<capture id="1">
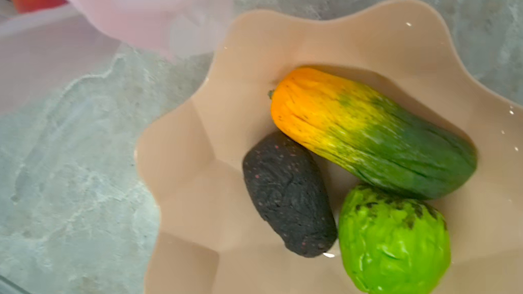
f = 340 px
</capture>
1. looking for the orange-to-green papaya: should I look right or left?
right
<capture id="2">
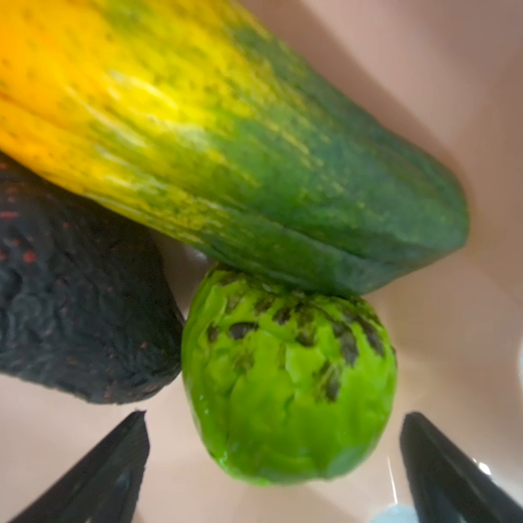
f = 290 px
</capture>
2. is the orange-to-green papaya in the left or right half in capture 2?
left
